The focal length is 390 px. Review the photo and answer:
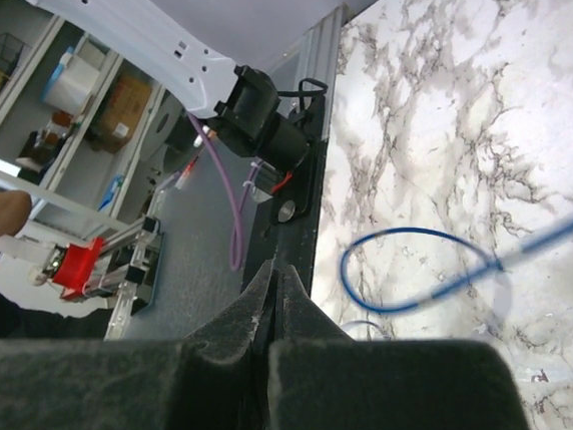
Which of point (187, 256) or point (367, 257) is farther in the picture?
point (187, 256)

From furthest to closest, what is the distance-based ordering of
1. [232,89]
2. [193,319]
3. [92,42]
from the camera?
[92,42]
[193,319]
[232,89]

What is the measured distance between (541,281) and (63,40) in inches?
105.75

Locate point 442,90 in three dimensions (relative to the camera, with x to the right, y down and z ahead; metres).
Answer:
(0.159, -0.127, 0.396)

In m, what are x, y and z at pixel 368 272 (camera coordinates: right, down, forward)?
(0.077, 0.054, 0.368)

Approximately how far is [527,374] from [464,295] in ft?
0.221

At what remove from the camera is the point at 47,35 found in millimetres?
2080

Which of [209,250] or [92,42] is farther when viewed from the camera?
[92,42]

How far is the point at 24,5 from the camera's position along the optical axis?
2.127 meters

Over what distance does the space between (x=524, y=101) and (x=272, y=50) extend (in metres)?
0.532

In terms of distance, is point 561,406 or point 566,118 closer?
point 561,406

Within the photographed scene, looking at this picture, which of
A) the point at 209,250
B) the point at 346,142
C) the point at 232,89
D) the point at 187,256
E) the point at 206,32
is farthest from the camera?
the point at 206,32

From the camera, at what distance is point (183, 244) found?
2.357 ft

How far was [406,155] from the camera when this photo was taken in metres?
0.397

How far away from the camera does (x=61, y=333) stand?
1060mm

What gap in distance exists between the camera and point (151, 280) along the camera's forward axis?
762mm

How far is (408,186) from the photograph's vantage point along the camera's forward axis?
37.6 centimetres

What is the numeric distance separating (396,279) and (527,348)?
0.386 ft

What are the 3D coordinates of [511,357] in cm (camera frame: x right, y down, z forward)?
(14.6, 9.3, 24.8)

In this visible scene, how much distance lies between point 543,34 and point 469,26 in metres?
0.089

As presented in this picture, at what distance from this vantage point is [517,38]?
35.3cm

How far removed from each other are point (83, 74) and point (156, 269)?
1.904 meters

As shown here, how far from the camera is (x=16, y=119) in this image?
215.9 centimetres
